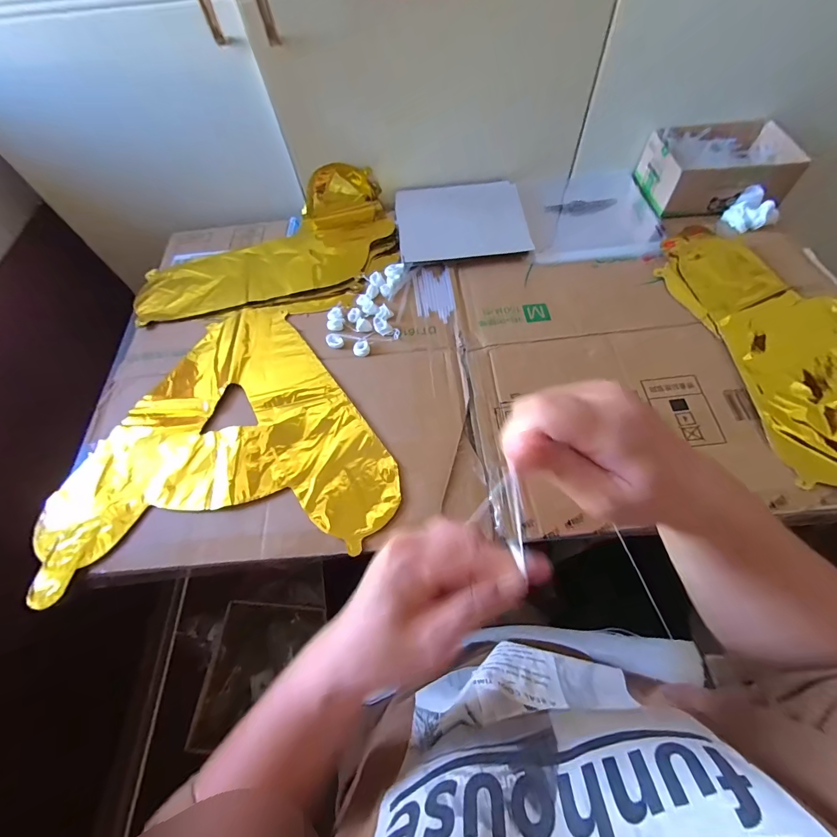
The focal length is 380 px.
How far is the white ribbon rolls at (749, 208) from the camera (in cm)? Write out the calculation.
Edge pixels: (762, 187), (724, 226)
Real size ~ 8.1 cm
Apparent size = sqrt((762 - 724)**2 + (226 - 187)**2) = 54 px
Depth = focal length * real size / apparent size = 380 * 8.1 / 54 = 57.0 cm
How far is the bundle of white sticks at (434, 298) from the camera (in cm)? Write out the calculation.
Edge pixels: (443, 266), (443, 322)
Real size ~ 8.2 cm
Apparent size = 322 - 266 = 56 px
Depth = focal length * real size / apparent size = 380 * 8.2 / 56 = 55.6 cm
